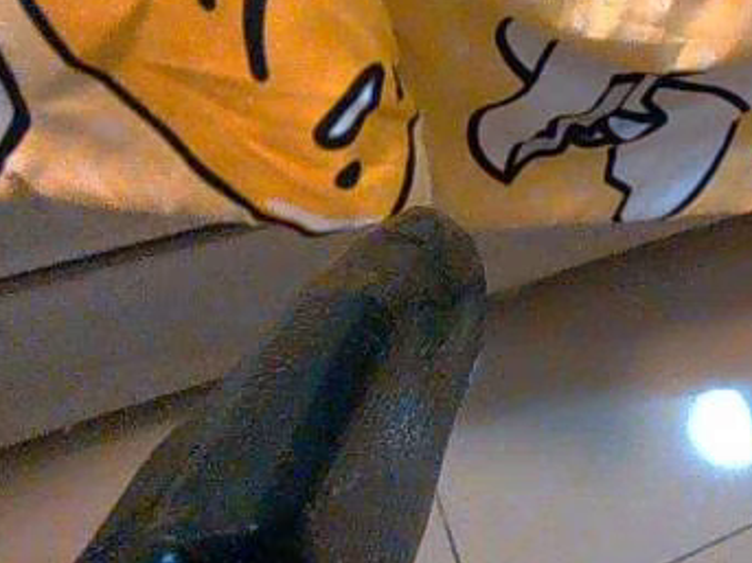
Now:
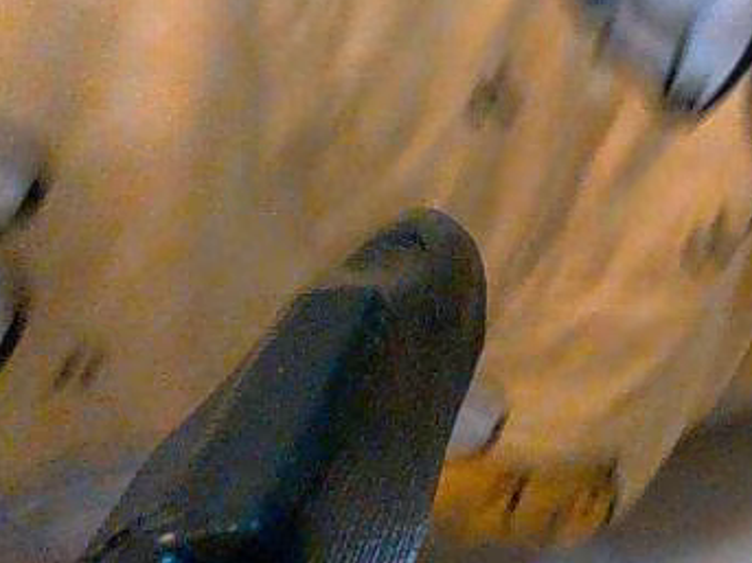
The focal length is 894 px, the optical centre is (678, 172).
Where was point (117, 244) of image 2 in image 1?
out of view
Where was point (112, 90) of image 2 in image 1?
out of view
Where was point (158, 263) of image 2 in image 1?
out of view
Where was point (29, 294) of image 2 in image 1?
out of view
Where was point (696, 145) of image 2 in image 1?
hidden
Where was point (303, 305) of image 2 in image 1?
on the gripper
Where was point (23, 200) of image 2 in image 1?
out of view
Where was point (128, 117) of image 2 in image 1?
out of view
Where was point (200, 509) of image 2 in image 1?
on the gripper
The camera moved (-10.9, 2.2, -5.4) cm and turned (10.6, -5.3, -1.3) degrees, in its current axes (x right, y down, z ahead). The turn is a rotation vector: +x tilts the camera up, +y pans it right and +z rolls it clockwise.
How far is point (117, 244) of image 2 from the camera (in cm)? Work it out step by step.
Same point in image 1: out of view, so can't triangulate
Depth ≈ 33.2 cm
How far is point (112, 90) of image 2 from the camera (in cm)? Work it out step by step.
Same point in image 1: out of view, so can't triangulate
Depth ≈ 29.6 cm
